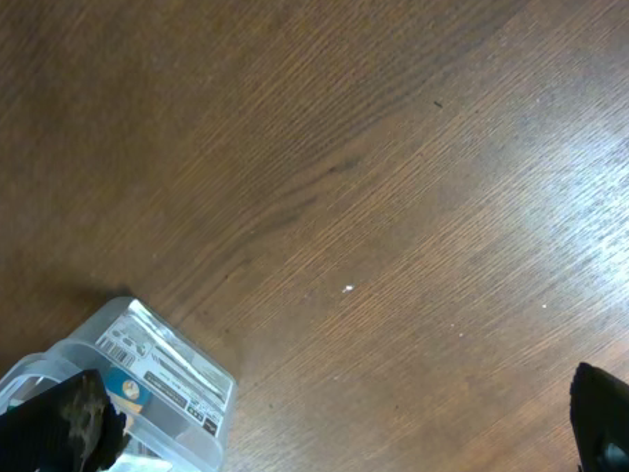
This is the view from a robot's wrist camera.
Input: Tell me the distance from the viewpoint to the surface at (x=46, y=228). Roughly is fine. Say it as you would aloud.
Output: Thirty centimetres.
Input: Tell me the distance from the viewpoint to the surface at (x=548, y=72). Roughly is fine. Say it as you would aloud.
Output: Twenty-five centimetres.
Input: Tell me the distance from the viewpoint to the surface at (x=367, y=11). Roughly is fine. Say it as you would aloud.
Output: Twenty-five centimetres.
